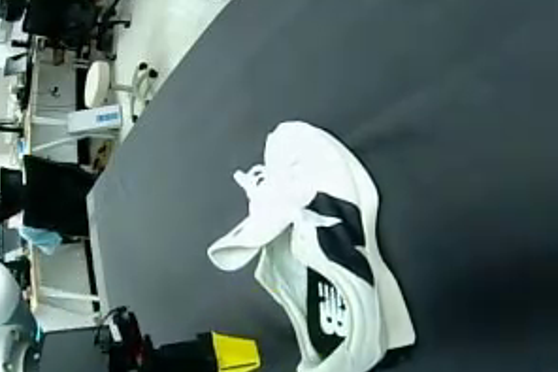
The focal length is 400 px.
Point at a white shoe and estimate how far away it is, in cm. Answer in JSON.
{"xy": [317, 252], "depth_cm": 35.6}
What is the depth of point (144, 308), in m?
0.867
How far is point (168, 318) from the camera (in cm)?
77.7
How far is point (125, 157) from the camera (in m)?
0.945
